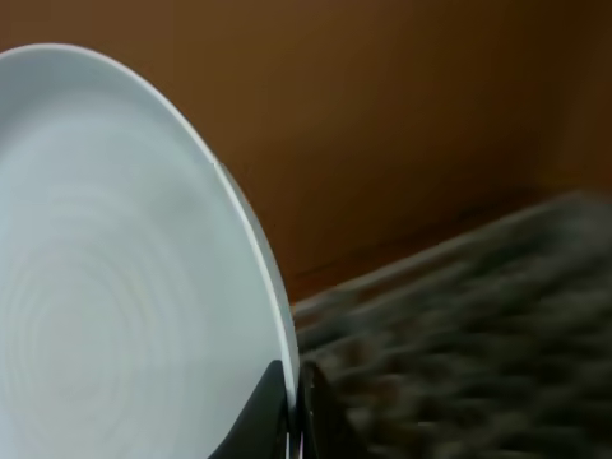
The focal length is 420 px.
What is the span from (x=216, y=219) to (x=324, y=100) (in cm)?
28.1

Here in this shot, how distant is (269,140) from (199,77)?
0.087m

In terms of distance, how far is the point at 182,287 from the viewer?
0.413 feet

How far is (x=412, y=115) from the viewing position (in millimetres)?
421

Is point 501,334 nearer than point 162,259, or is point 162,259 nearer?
point 162,259

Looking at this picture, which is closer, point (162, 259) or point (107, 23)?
point (162, 259)

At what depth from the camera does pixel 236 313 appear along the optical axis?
115mm

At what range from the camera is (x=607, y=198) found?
48.9 centimetres

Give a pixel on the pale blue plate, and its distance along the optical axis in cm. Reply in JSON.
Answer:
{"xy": [79, 281], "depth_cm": 14.4}

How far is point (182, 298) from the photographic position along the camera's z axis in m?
0.126

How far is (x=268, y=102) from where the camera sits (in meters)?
0.353

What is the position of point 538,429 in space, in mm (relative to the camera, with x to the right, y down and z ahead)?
(215, 184, 387)

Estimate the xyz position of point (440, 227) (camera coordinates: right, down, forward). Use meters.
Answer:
(0.180, -0.003, 0.562)

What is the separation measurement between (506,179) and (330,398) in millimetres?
552

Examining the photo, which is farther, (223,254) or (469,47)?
(469,47)

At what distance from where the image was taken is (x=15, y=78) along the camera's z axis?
13.1cm

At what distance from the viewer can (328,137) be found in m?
0.400

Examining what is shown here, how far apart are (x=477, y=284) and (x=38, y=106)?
0.461 meters
